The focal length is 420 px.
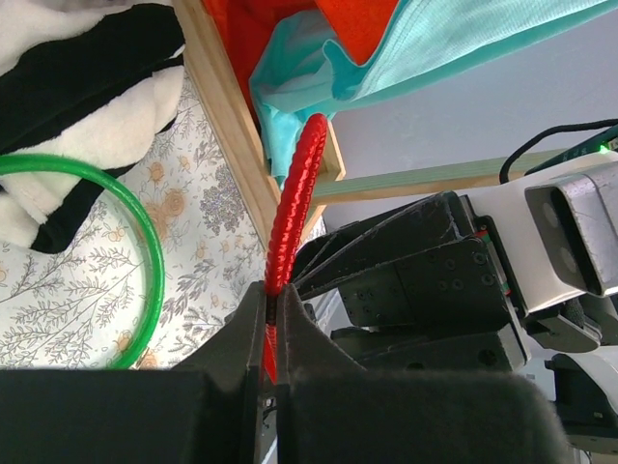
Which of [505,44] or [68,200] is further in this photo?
[68,200]

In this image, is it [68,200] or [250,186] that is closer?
[68,200]

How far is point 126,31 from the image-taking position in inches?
12.36

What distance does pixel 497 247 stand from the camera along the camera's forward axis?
7.58 inches

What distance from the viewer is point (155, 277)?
0.400m

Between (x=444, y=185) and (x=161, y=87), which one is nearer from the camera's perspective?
(x=161, y=87)

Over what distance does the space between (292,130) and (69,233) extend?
348 millimetres

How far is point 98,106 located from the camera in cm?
30.0

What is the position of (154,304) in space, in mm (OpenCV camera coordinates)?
(-152, 71, 398)

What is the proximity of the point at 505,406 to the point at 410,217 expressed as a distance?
16.0 cm

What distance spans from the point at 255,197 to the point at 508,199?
0.392 m

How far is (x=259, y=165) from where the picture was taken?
20.21 inches

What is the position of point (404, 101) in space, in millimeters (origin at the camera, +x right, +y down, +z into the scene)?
(159, -219, 714)

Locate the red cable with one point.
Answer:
(294, 214)

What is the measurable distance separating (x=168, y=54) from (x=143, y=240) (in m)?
0.175

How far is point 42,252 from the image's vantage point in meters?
0.304

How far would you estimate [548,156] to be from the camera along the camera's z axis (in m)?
0.494

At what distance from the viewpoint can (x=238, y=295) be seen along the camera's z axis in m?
0.535
